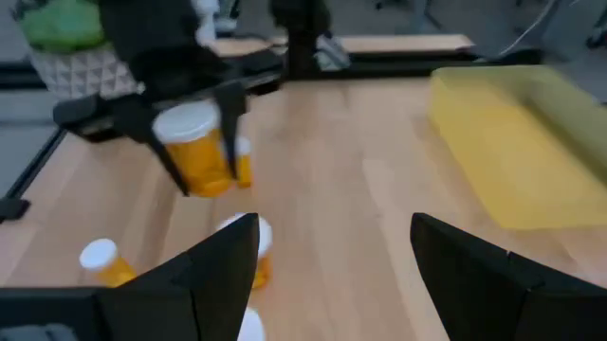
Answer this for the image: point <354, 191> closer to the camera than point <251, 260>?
No

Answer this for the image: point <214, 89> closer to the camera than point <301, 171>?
Yes

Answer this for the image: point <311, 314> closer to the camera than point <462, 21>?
Yes

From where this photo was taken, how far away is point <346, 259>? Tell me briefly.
Estimated at 0.311 m.

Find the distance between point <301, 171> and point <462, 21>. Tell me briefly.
3.333 m or so.

